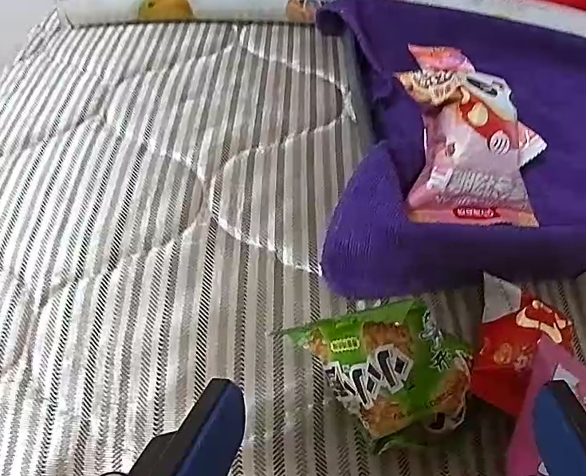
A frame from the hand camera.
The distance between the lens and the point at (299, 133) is 27.5 cm.
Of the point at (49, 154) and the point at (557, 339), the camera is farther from the point at (49, 154).
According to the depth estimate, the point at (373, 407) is 15.6 cm from the camera.
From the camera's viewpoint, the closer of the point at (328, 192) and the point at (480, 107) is the point at (480, 107).
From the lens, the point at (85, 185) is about 24.3 cm away.
